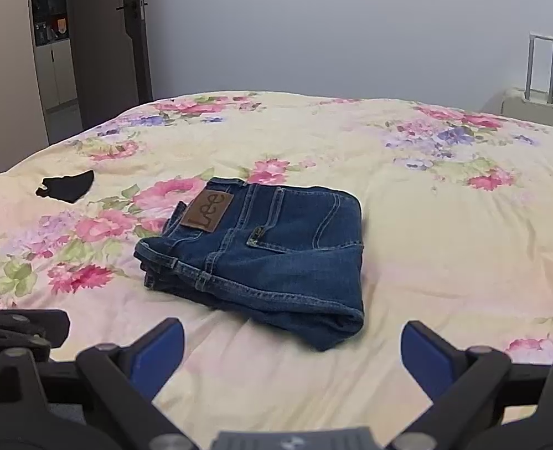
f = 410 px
What's the distance to pixel 454,97 from the camera position? I need it in m. Number only.
=> 2.10
Which one is closer up, pixel 424,100 or pixel 180,65?
=> pixel 424,100
farther from camera: pixel 546,34 than pixel 255,42?
=> no
how much deeper in the frame is pixel 230,73 than pixel 92,206
I need it in m. Number only.
=> 1.86
Measure pixel 180,65 to pixel 424,100, straight line. I need it in m. Number only.
=> 1.63
From pixel 454,97, how far is pixel 255,42? I need it in m. Number only.
=> 1.24
Now find how far pixel 92,206 is from pixel 546,34. I need it in m. Number only.
=> 2.28
